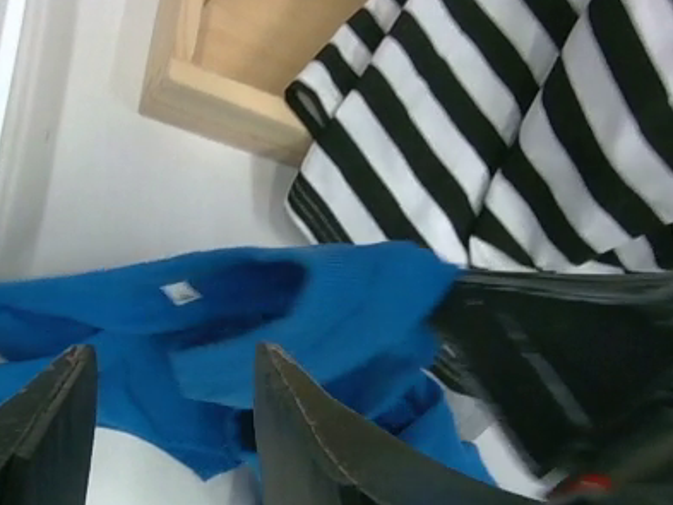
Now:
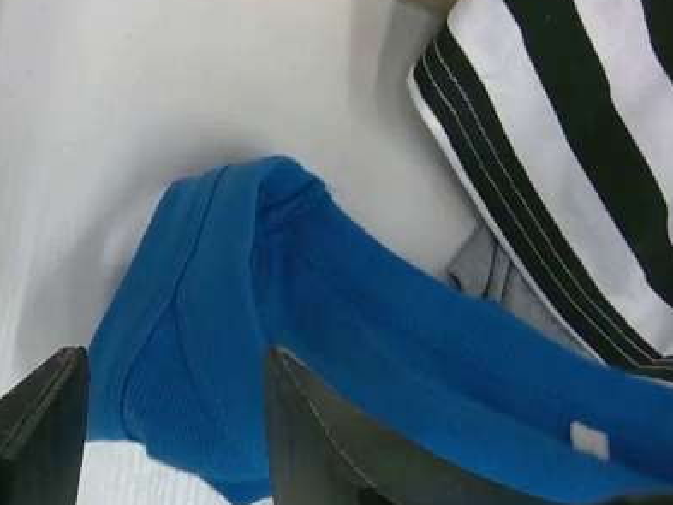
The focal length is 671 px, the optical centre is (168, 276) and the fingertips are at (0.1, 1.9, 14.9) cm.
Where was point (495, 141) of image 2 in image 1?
[340, 235]
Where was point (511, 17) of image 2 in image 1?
[334, 166]
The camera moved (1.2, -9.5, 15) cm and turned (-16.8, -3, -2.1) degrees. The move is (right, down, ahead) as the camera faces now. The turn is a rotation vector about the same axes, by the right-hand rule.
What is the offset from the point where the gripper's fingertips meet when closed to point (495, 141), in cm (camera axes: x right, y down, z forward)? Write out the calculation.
Same point in image 1: (340, 235)
Lens distortion: small
Corrected for the turn = (340, 235) rotated by (16.8, 3, 2.1) degrees = (396, 33)
Shift in y = 33 - 141 = -108 px
Pixels from centre = 33 - 276 = -243 px
Depth = (focal length × move down - pixels from centre × move ahead) / shift = (671 × (-9.5) - (-243) × 15) / (-108) = (-6374.5 - (-3645)) / (-108) = -2729.5 / (-108) = 25.3 cm
Right of the camera ≈ 12.5 cm
Down from the camera ≈ -5.2 cm
From the fingertips = (right, down, depth) - fingertips = (12.5, -5.2, 25.3) - (0.1, 1.9, 14.9) = (12.4, -7.1, 10.4) cm
Between the fingers? no
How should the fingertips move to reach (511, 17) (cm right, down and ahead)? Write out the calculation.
Same point in image 1: (334, 166)
Lens distortion: small
Corrected for the turn = (334, 166) rotated by (16.8, 3, 2.1) degrees = (399, -49)
Shift in x = 399 - 511 = -112 px
Pixels from centre = 399 - 168 = 231 px
Depth = (focal length × move right - pixels from centre × move ahead) / shift = (671 × 1.2 - 231 × 15) / (-112) = (805.2 - 3465) / (-112) = -2659.8 / (-112) = 23.7 cm
Right of the camera ≈ 12.2 cm
Down from the camera ≈ -9.3 cm
From the fingertips = (right, down, depth) - fingertips = (12.2, -9.3, 23.7) - (0.1, 1.9, 14.9) = (12.1, -11.2, 8.8) cm
Between the fingers? no
